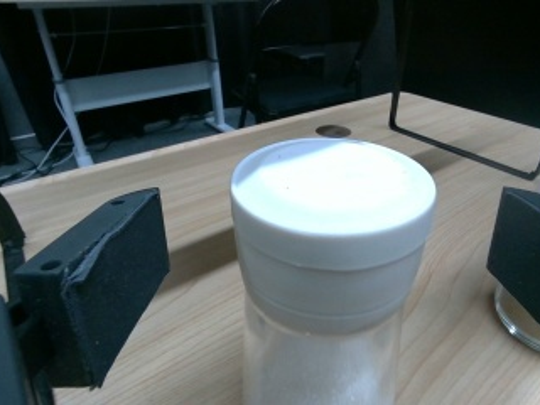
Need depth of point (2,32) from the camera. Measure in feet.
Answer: 5.5ft, roughly.
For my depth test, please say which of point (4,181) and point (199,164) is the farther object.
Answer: I think point (4,181).
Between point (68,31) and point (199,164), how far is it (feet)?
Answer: That's roughly 5.7ft.
